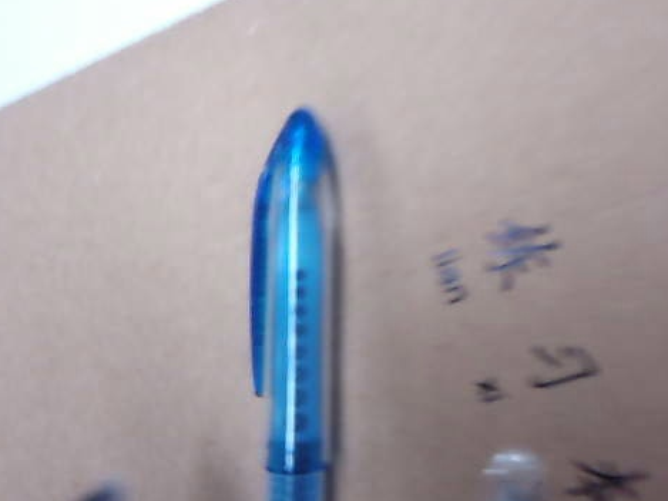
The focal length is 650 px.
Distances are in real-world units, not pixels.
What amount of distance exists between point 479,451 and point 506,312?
0.086 feet

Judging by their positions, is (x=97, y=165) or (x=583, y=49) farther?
(x=97, y=165)

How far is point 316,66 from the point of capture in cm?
13.3

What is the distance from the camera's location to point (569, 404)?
11.5 cm

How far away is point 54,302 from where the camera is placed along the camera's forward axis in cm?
14.6

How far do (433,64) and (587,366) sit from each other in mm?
64

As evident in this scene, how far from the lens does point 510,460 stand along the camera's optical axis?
0.12 metres

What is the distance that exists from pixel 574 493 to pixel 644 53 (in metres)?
0.08

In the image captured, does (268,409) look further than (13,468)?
No

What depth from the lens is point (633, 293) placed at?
113 mm

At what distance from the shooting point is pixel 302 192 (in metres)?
0.12

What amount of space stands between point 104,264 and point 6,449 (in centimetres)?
4.6

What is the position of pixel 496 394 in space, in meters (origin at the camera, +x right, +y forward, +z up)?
(0.030, 0.119, -0.027)

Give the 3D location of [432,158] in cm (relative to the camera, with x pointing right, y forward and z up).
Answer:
(1.9, 12.5, 1.8)

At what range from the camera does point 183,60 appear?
142 mm

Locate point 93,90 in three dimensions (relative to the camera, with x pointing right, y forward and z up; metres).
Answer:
(-0.054, 0.148, 0.036)

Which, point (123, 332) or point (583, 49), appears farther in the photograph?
point (123, 332)

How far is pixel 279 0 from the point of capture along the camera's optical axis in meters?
0.14

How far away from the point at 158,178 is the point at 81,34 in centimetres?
4.1

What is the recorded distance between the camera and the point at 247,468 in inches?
5.13

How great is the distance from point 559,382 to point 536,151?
42mm
